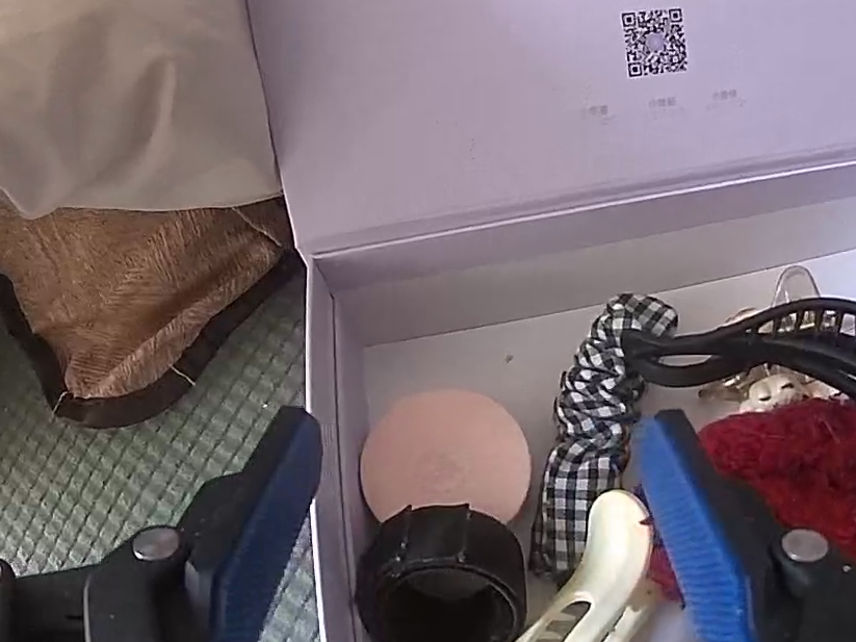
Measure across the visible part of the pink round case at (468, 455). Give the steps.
Actual span ≈ 5.1 cm
Opposite edges: (360, 453), (531, 457)
Apparent span = √((531 - 360)² + (457 - 453)²) = 171 px
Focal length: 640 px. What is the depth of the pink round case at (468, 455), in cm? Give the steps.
Distance = focal length × actual span / apparent span = 640 × 5.1 / 171 = 19.1 cm
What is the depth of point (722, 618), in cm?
6.9
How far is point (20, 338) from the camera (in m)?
0.215
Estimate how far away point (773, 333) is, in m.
0.163
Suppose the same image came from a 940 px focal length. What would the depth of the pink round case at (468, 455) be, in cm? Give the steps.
Distance = focal length × actual span / apparent span = 940 × 5.1 / 171 = 28.0 cm
